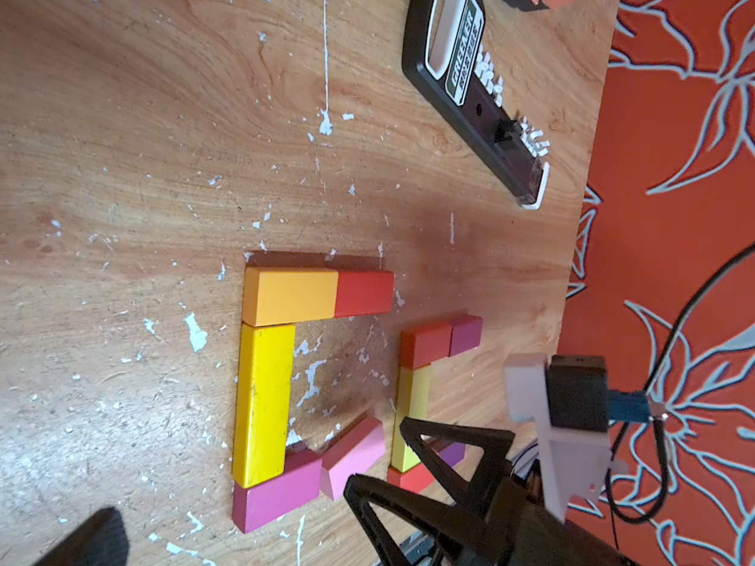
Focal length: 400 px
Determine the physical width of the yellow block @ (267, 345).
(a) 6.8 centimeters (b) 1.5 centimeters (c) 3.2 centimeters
(c) 3.2 centimeters
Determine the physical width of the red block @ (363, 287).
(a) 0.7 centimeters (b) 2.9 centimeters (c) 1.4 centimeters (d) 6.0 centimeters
(b) 2.9 centimeters
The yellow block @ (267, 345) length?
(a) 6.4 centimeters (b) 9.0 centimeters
(b) 9.0 centimeters
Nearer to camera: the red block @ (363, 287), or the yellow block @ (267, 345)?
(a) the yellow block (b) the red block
(a) the yellow block
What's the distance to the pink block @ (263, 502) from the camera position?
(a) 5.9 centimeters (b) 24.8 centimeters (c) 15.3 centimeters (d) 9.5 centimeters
(b) 24.8 centimeters
